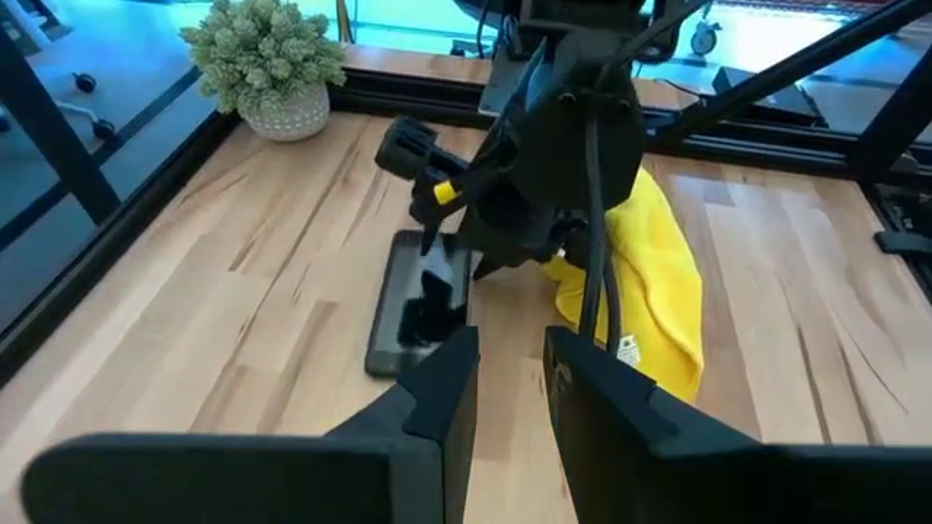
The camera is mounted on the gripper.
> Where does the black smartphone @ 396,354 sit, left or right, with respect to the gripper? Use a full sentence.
Relative to the end effector, the black smartphone @ 396,354 falls on the left.
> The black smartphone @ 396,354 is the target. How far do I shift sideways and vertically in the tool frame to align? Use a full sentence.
The in-plane displacement from the gripper axis to the black smartphone @ 396,354 amounts to 6.9 cm to the left and 13.5 cm down.
